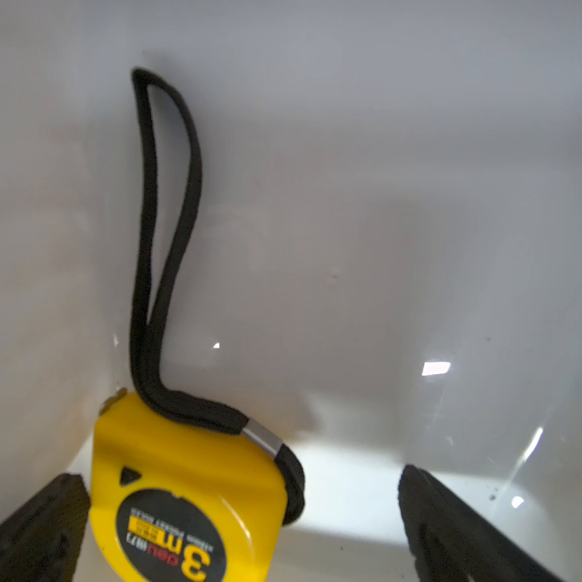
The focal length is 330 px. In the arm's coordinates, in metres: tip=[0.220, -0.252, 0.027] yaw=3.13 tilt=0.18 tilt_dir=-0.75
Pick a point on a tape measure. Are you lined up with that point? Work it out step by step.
Tape measure: at (186, 503)
Spot straight below the gripper: (243, 488)
Gap right in the picture ≈ -0.014 m
Gap up in the picture ≈ 0.002 m
Picture right, in the arm's axes = (cos(yaw), sin(yaw)) = (cos(3.13), sin(3.13)) = (-1.000, 0.012)
Picture up, in the arm's axes = (-sin(yaw), cos(yaw)) = (-0.012, -1.000)
Move = gap right * picture right + gap up * picture up = -0.014 * (-1.000, 0.012) + 0.002 * (-0.012, -1.000) = (0.014, -0.002) m
Goal = tip + move = (0.220, -0.252) + (0.014, -0.002) = (0.234, -0.254) m
Length of the move = sqrt(0.014^2 + (-0.002)^2) = 0.014 m
Lined up (within 0.02 m)? 0.014 < 0.02, so yes
